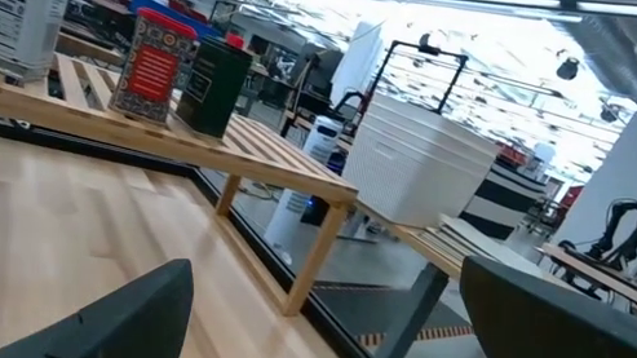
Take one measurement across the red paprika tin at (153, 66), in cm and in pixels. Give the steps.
Physical span ≈ 3.8 cm
Edge pixels: (127, 58), (176, 74)
Apparent span = sqrt((176 - 127)^2 + (74 - 58)^2) = 52 px
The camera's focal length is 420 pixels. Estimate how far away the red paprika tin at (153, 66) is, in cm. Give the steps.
Depth = focal length * physical span / apparent span = 420 * 3.8 / 52 = 30.7 cm
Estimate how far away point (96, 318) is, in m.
0.07
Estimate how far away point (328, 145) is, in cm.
231.5
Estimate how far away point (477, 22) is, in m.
3.97
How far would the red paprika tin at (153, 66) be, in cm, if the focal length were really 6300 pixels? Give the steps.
Depth = focal length * physical span / apparent span = 6300 * 3.8 / 52 = 460.4 cm
